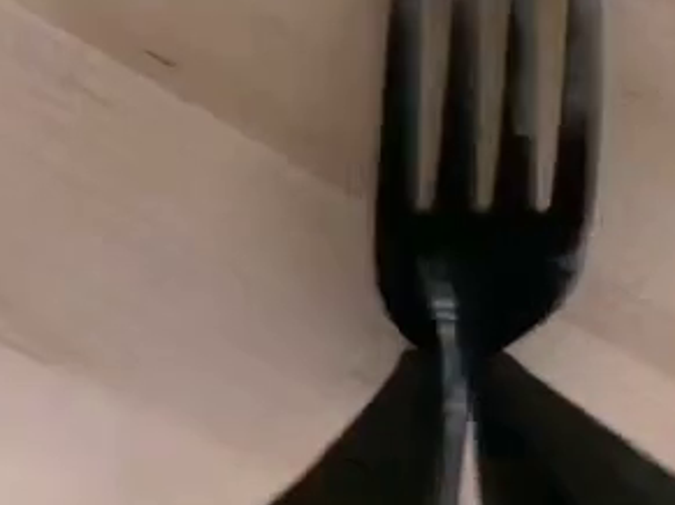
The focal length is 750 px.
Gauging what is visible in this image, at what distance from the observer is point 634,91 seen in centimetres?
7.8

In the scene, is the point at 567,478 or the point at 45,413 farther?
the point at 45,413

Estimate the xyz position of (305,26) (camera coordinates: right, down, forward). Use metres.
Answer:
(-0.003, -0.023, 0.078)

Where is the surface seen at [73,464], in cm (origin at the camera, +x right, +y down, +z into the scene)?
(-3.7, 3.0, 10.9)

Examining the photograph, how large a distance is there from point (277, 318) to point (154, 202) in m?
0.021

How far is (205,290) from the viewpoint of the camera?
9.4cm

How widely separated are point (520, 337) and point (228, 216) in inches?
1.48

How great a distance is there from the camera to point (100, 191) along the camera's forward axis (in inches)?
3.44

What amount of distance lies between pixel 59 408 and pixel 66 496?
0.017m

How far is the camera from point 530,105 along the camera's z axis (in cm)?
7.7

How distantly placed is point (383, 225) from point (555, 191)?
0.063 feet

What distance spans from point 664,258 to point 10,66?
0.254ft

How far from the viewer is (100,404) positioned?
10.3 cm

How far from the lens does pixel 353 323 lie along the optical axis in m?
0.094

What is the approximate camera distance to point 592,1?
72mm

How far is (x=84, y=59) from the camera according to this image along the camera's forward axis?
8.0 centimetres

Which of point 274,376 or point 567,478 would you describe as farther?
point 274,376

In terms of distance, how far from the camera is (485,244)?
0.083 meters

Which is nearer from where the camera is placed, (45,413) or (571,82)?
(571,82)

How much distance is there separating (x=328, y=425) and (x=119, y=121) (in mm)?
49

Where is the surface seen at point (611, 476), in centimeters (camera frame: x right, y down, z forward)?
(2.5, 2.1, 6.7)
